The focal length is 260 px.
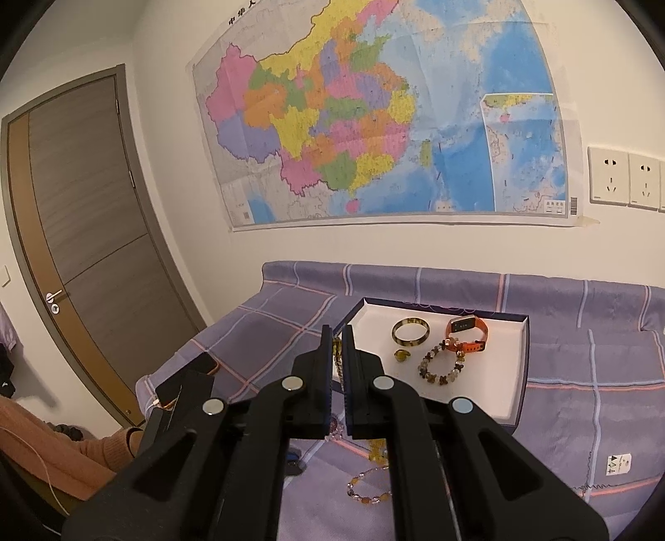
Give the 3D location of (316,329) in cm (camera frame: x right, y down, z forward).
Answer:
(-3.5, 11.5, 47.3)

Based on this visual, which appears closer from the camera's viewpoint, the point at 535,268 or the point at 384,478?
the point at 384,478

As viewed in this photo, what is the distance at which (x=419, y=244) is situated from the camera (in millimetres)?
475

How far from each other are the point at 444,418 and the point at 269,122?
2.089ft

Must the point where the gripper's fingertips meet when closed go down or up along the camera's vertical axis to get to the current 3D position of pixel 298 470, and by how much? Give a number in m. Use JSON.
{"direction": "down", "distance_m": 0.192}

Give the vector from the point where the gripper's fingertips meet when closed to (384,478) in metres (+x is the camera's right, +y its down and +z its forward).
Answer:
(0.052, 0.189, 0.072)

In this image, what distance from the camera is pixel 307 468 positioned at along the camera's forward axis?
23.2 cm

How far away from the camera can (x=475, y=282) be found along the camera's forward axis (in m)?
0.412

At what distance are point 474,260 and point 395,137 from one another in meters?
0.261

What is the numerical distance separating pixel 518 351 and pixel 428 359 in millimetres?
140

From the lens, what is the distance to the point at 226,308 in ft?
4.154

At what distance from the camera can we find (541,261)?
0.335 metres

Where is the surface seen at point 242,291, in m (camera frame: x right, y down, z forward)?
(-0.390, 0.101, 1.037)

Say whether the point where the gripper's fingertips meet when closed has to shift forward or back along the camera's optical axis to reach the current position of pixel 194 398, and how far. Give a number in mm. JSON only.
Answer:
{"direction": "forward", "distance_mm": 50}

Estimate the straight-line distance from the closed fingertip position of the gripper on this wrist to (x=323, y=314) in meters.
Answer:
0.384

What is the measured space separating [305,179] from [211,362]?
1.450 feet

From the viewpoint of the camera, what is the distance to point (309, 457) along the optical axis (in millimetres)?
247

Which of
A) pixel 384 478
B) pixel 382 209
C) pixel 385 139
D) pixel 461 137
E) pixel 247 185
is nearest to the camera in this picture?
pixel 384 478

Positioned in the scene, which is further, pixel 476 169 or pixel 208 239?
pixel 208 239

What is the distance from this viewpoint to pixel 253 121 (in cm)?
55.6

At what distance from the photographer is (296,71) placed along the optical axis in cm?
41.8

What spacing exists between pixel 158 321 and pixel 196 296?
1.022 ft

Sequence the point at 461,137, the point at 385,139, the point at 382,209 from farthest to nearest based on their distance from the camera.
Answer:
the point at 382,209
the point at 385,139
the point at 461,137

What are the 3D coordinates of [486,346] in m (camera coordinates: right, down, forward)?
(0.224, 0.116, 0.315)

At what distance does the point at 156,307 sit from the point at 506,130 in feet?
5.685

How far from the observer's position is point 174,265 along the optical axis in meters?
1.348

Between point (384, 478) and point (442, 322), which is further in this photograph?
point (442, 322)
